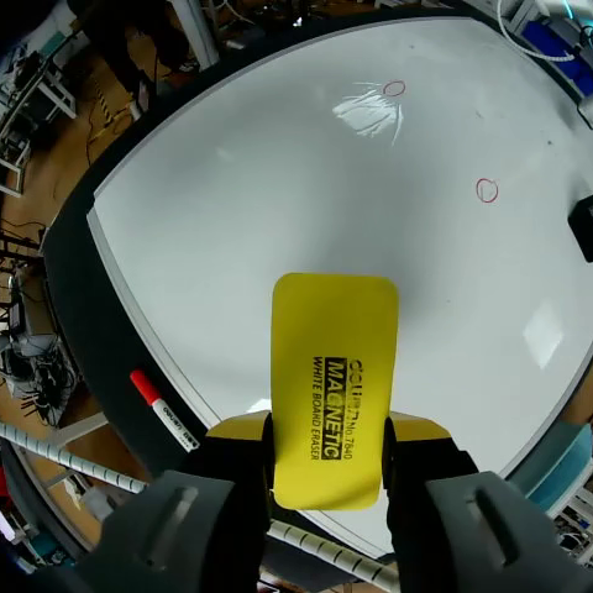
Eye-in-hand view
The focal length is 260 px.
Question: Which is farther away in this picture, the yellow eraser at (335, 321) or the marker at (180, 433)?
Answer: The marker

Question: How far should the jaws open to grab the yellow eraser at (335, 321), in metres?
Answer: 0.043 metres

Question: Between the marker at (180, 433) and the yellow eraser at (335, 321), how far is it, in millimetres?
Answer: 209 millimetres

